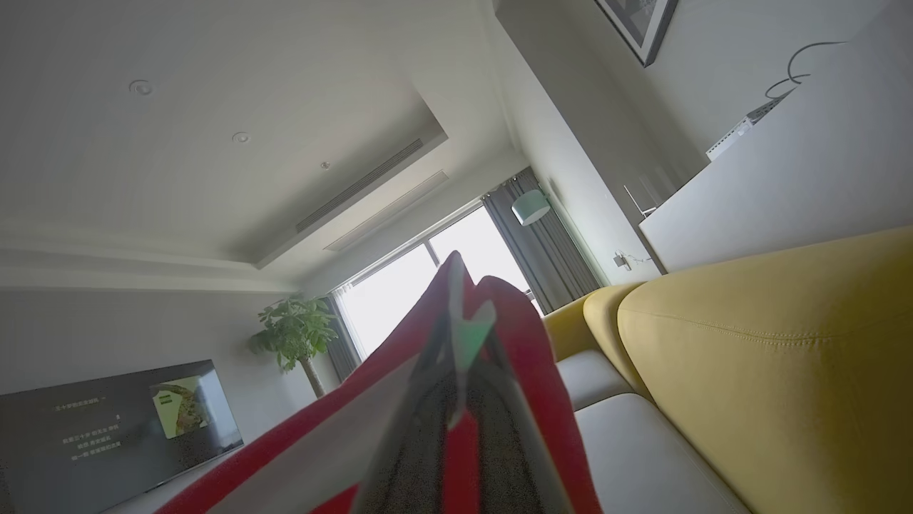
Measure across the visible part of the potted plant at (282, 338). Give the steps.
Real span ≈ 61.3 cm
Edges: (257, 332), (327, 350)
Span in pixels = √((327 - 257)² + (350 - 332)²) = 72 px
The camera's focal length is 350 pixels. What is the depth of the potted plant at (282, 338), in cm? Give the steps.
Depth = focal length × real span / span in pixels = 350 × 61.3 / 72 = 298.0 cm
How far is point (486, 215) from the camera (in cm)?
339.1
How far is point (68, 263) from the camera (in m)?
1.979
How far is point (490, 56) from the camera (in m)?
2.228
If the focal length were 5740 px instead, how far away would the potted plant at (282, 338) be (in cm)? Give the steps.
Depth = focal length × real span / span in pixels = 5740 × 61.3 / 72 = 4887.0 cm
